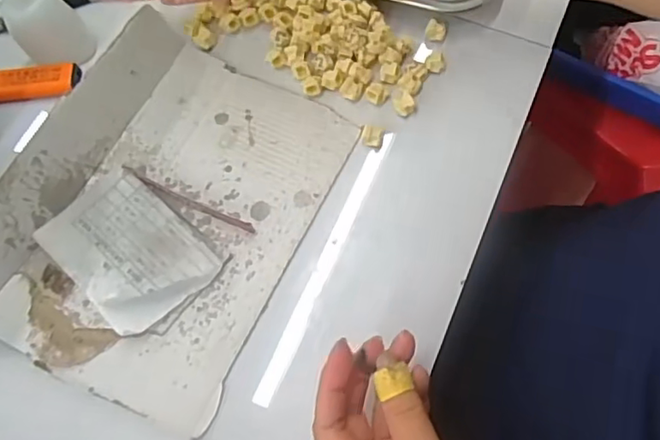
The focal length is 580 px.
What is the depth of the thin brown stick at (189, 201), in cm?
39.6
